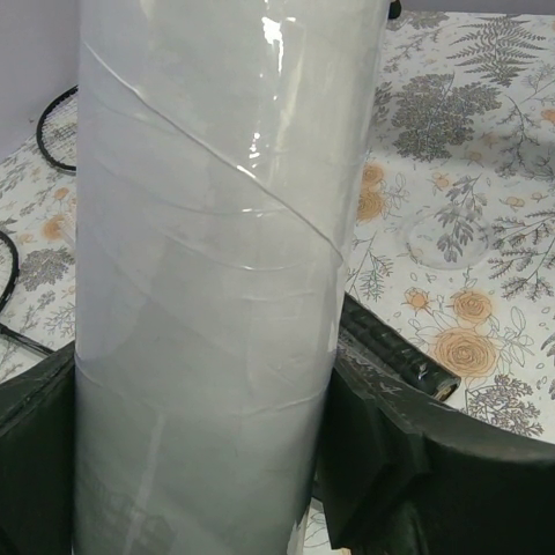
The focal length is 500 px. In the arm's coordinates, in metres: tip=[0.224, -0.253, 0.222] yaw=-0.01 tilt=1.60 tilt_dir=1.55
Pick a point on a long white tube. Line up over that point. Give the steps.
Long white tube: at (228, 83)
Spot straight below the gripper: (207, 345)
Gap right in the image ≈ 0.024 m
Gap up in the image ≈ -0.009 m (as if seen from straight overhead; perspective puts the point's pixel above the landing spot)
Image right, in the arm's axes = (cos(yaw), sin(yaw)) = (cos(-0.01), sin(-0.01)) = (1.000, -0.010)
Image up, in the arm's axes = (-sin(yaw), cos(yaw)) = (0.010, 1.000)
Move = gap right · image right + gap up · image up = 0.024 · (1.000, -0.010) + (-0.009) · (0.010, 1.000) = (0.024, -0.009) m
Target = tip + move = (0.224, -0.253) + (0.024, -0.009) = (0.248, -0.262) m
Length of the move = √(0.024² + (-0.009)²) = 0.026 m
Lined up before the move (within 0.02 m)? 0.026 ≥ 0.02, so no
